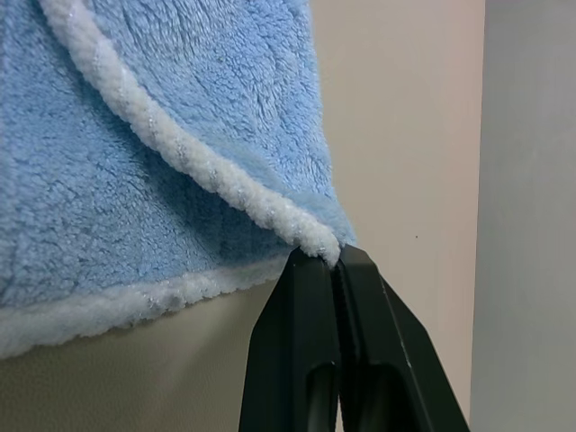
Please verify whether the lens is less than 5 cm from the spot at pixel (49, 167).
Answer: no
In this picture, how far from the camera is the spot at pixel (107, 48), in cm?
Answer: about 7.0 cm
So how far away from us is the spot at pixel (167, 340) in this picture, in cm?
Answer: about 8.9 cm
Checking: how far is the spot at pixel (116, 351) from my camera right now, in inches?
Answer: about 3.2 in
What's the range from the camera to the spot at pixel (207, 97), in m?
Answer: about 0.090 m
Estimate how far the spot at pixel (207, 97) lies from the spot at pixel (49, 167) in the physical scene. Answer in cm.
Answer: about 4.0 cm
